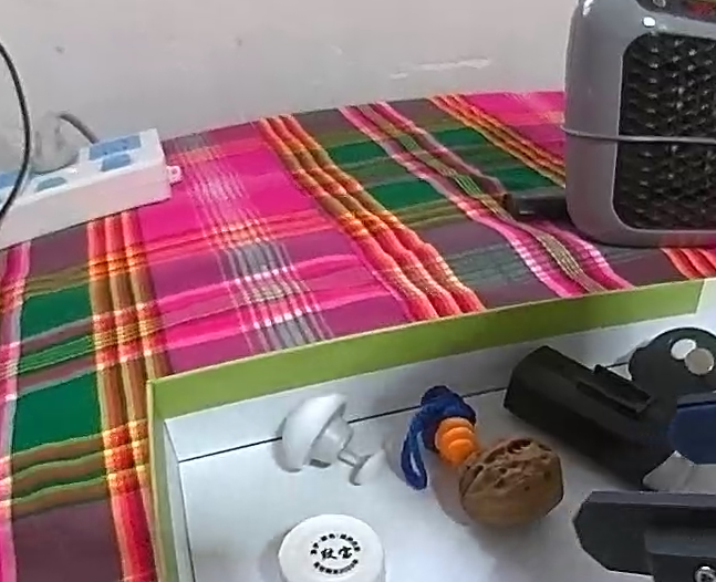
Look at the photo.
When point x=296, y=55 and point x=603, y=412 are compared by camera distance, the farther is point x=296, y=55.
Comparing how far point x=239, y=249 and point x=433, y=127 are from the camera, the farther is point x=433, y=127.
Between point x=310, y=229 and point x=110, y=560, the more distant from the lens is point x=310, y=229.
Measured from the camera, point x=656, y=445 is 7 inches away.
